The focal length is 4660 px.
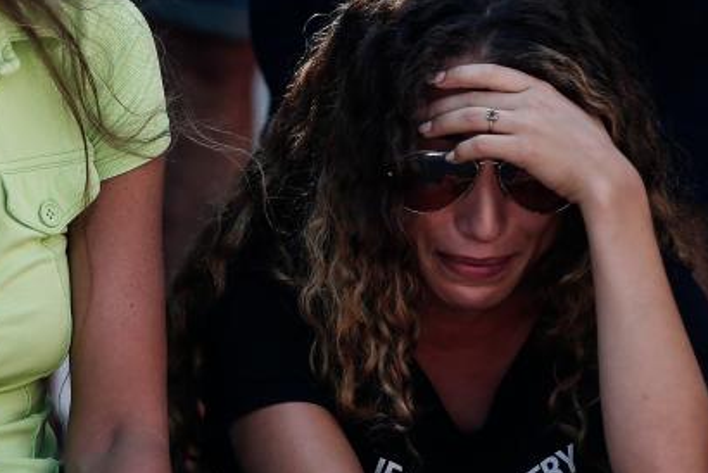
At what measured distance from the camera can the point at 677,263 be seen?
575cm

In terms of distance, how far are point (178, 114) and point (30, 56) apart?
0.54 metres

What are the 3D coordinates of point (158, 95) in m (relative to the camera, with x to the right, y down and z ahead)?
(-0.22, -0.16, 5.28)

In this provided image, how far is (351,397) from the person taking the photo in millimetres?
5472

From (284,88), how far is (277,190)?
65cm

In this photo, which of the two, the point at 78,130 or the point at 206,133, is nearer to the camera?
the point at 78,130

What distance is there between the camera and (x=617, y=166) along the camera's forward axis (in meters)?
5.34

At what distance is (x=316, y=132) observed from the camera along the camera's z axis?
579 cm

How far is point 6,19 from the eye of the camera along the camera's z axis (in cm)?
507

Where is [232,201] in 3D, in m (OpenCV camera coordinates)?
(-0.15, -0.04, 5.80)

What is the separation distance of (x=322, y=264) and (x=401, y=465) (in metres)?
0.26

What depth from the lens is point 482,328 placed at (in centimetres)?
573

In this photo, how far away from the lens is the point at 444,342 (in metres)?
5.71

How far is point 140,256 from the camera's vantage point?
5.23 m

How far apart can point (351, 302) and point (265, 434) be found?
18cm

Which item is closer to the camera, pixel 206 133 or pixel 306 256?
pixel 306 256

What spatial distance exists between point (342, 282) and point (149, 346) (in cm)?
35

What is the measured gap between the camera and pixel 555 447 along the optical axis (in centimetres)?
556

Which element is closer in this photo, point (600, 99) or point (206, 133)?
point (600, 99)

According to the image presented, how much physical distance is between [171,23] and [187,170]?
282 mm

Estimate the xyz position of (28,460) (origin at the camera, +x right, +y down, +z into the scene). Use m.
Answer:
(-0.35, 0.24, 5.06)
